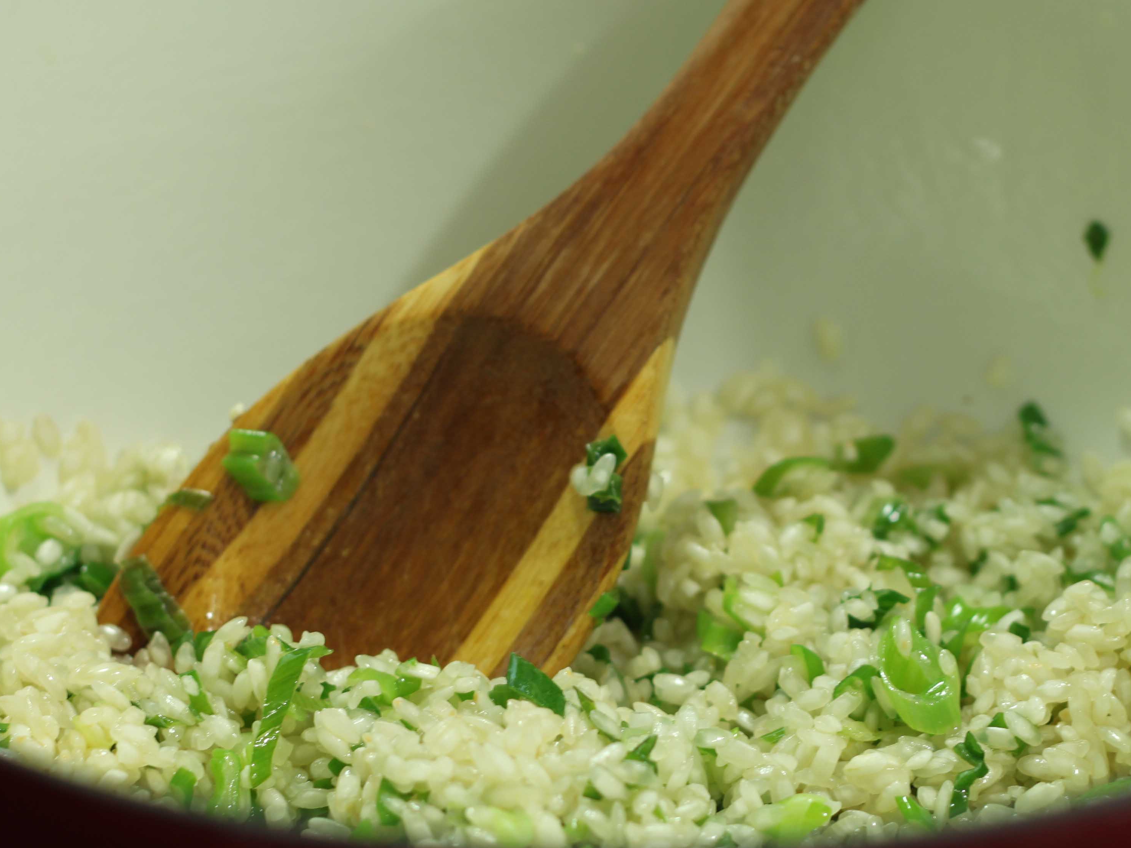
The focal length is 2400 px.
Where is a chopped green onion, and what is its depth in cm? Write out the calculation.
Location: (276, 713)
Edge pixels: (250, 784), (296, 649)
Size in pixels = √((296 - 250)² + (784 - 649)²) = 143 px
Physical size ≈ 2.1 cm
Distance from the camera = focal length · physical size / size in pixels = 2400 · 2.1 / 143 = 35.2 cm
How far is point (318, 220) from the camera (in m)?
0.421
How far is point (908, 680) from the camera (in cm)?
35.9
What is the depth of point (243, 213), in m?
0.413
